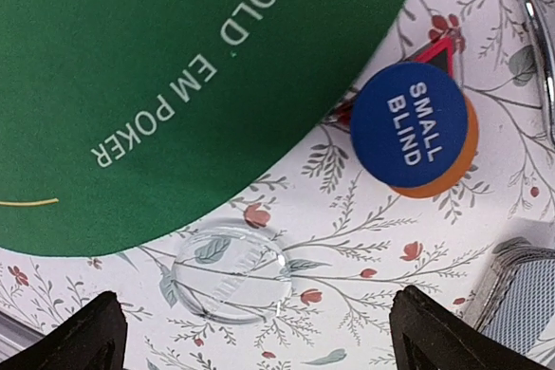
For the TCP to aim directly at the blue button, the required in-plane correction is 5.5 cm to the right and 5.3 cm up.
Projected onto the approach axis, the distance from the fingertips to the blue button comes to 3.9 cm.
